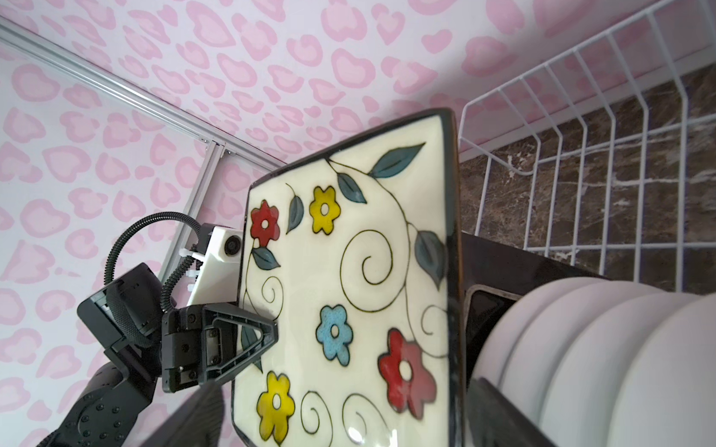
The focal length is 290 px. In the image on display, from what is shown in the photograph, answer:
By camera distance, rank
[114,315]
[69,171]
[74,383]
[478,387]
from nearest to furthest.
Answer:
[478,387], [114,315], [74,383], [69,171]

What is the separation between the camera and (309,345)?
0.204 metres

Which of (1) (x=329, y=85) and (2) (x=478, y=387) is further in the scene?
(1) (x=329, y=85)

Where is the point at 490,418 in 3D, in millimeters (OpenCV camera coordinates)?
(34, 47, 74)

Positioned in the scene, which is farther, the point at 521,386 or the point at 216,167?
the point at 216,167

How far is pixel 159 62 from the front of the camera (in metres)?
0.546

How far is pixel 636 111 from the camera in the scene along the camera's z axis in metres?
0.341

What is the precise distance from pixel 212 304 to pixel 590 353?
27.8cm

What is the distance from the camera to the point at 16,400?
0.485m

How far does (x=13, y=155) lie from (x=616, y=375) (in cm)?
90.7

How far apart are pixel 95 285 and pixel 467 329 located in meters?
0.726

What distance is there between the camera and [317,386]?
0.633 feet

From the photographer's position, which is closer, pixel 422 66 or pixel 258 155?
pixel 422 66

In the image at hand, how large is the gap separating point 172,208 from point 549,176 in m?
0.740

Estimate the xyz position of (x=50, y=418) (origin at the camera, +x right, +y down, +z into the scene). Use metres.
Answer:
(-0.589, 0.349, 0.505)

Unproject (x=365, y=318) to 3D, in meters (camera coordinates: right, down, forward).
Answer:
(0.004, 0.054, 0.173)

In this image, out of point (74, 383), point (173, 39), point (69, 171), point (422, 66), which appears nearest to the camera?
point (422, 66)

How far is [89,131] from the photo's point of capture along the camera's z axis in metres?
0.593

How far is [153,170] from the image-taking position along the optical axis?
2.125ft

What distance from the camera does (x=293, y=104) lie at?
1.866ft

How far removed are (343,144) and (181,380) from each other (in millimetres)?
231

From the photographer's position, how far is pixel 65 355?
528 mm

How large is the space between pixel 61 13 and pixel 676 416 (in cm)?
86.7
